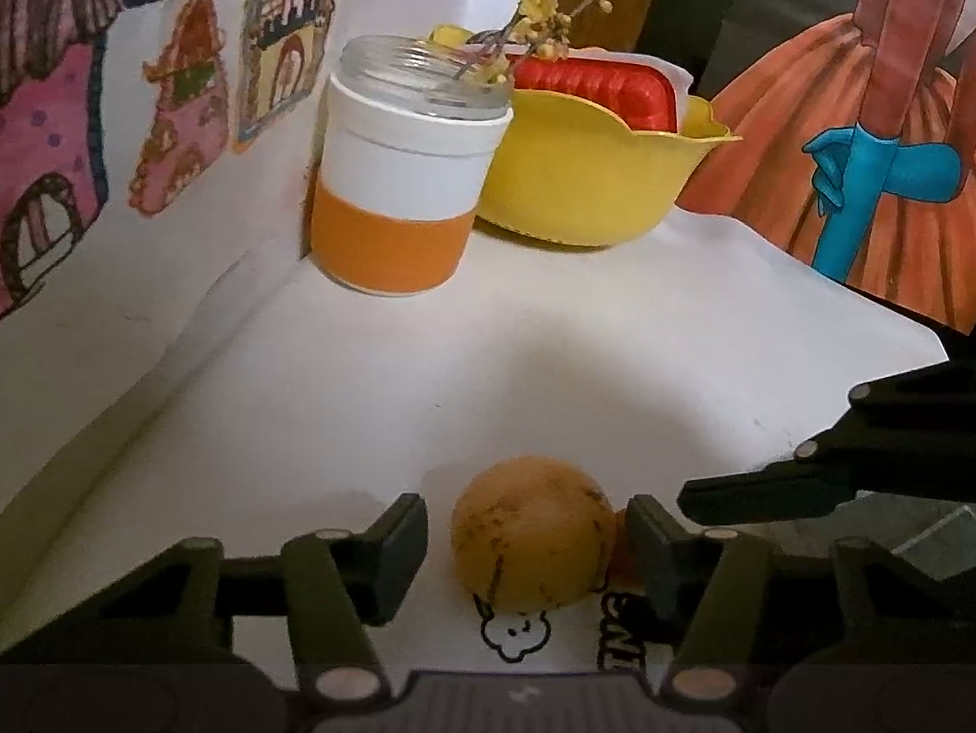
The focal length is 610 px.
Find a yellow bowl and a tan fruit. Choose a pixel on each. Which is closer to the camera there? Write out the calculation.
Yellow bowl: pixel (572, 177), depth ≈ 31.4 cm
Tan fruit: pixel (531, 522), depth ≈ 15.4 cm
Depths: 15.4 < 31.4
Closer to the camera: tan fruit
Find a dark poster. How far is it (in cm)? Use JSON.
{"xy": [914, 40], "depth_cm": 57.6}
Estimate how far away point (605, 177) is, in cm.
31.3
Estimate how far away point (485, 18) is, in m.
0.452
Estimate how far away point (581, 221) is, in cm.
34.2
